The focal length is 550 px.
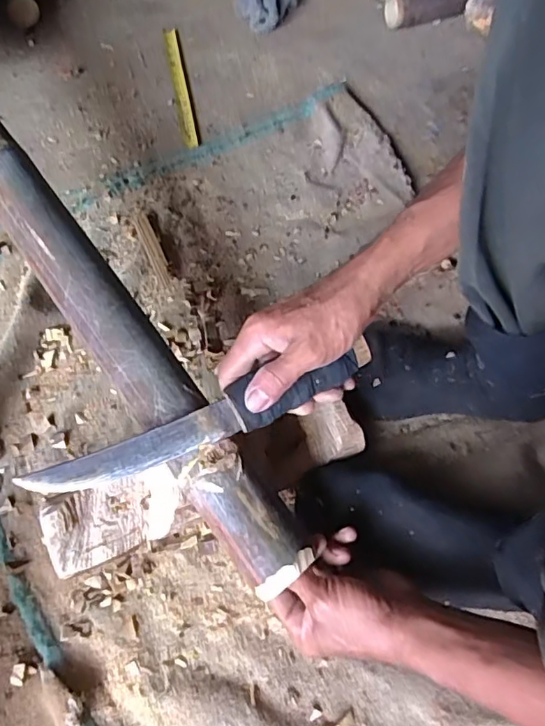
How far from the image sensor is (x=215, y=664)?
48.6 cm

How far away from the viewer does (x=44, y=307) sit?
0.62 m

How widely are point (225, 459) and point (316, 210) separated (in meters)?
0.40

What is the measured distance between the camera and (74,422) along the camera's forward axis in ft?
1.89

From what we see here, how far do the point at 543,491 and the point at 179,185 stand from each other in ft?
1.83

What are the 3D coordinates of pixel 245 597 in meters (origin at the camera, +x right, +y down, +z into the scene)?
(-0.026, 0.212, 0.512)

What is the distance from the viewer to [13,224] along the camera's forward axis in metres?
0.52

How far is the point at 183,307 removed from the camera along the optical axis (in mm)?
643

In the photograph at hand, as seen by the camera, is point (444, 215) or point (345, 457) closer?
point (444, 215)

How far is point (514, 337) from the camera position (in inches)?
18.28

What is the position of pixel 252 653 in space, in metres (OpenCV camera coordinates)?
(-0.019, 0.251, 0.491)

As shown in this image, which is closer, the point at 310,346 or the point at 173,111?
the point at 310,346

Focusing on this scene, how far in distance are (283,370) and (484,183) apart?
0.19 m

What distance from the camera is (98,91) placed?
2.744ft

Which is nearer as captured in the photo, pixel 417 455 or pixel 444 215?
pixel 444 215

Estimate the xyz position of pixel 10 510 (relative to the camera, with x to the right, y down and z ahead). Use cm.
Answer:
(-25.8, 14.5, 53.0)

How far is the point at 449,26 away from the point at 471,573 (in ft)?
2.79

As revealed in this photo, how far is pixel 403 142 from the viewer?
2.601ft

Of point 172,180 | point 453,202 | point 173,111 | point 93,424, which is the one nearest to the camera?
point 453,202

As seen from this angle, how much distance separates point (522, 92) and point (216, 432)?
0.31 meters

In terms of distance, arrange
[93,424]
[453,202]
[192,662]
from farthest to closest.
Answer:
[93,424]
[192,662]
[453,202]

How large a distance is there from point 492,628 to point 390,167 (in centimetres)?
56.5

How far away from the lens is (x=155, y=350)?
487mm
